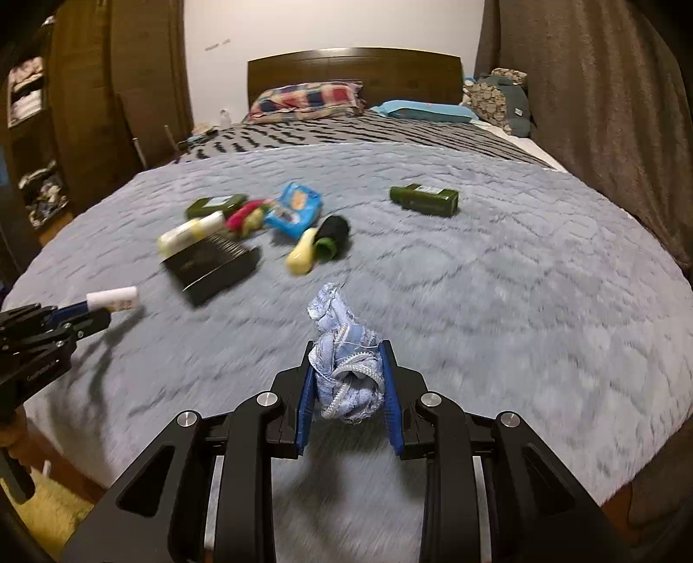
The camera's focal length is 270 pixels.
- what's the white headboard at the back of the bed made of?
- The headboard is dark brown, not white, and it looks like wood.
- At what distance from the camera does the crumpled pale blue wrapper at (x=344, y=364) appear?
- Around 10.1 cm.
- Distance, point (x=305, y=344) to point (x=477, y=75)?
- Around 205.9 cm.
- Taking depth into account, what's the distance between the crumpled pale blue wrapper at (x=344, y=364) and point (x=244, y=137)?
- Around 125.3 cm.
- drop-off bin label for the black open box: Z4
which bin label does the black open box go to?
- Bin Z4
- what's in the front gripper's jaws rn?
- It's holding a bunched-up, knotted light blue and white cloth.
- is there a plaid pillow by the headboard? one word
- Yes
